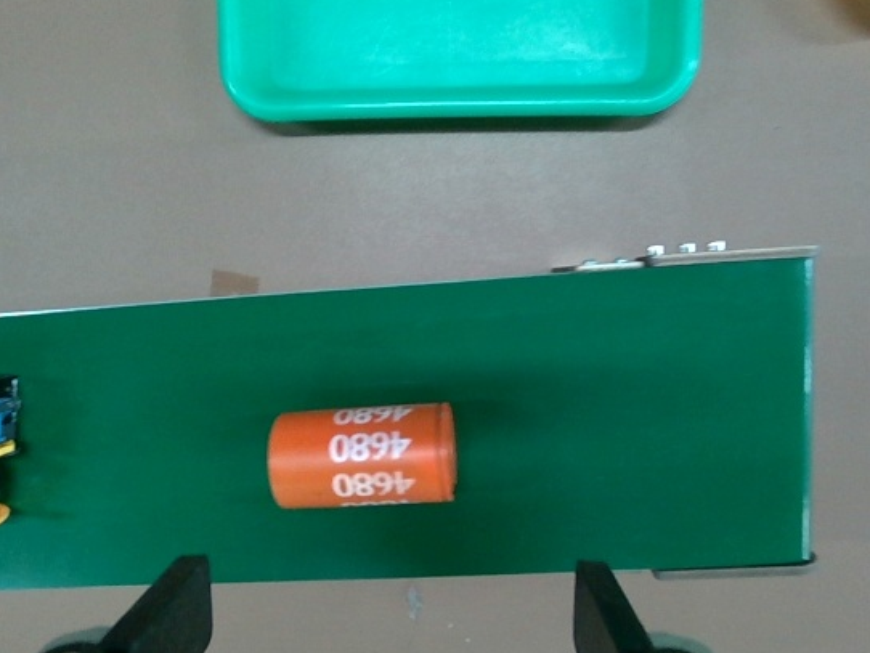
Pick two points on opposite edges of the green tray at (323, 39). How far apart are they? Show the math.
Actual span ≈ 25.1 cm
Edges: (220, 42), (699, 42)
Apparent span = 699 - 220 = 479 px
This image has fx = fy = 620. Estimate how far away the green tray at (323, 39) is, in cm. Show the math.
Depth = focal length * actual span / apparent span = 620 * 25.1 / 479 = 32.5 cm
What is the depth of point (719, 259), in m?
0.286
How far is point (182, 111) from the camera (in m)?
0.361
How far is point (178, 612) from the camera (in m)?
0.132
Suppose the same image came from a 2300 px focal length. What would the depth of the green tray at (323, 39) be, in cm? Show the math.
Depth = focal length * actual span / apparent span = 2300 * 25.1 / 479 = 120.5 cm
